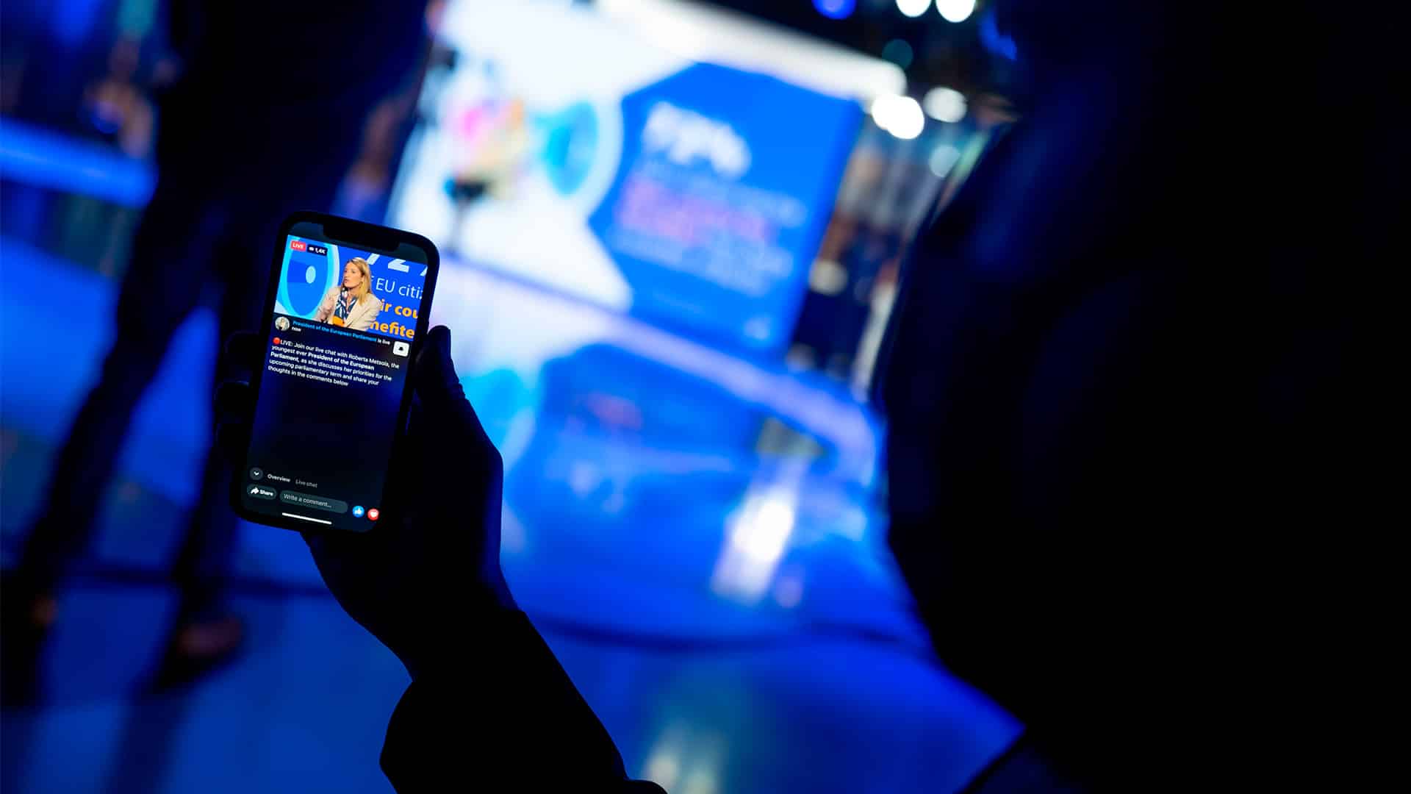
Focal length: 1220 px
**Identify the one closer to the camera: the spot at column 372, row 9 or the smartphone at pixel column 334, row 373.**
The smartphone at pixel column 334, row 373.

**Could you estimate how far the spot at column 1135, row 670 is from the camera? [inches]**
20.8 inches.

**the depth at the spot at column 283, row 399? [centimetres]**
55.7 centimetres.

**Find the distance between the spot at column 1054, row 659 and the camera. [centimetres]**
55.4 centimetres.

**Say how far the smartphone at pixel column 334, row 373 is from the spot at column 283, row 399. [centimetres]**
2.7 centimetres.

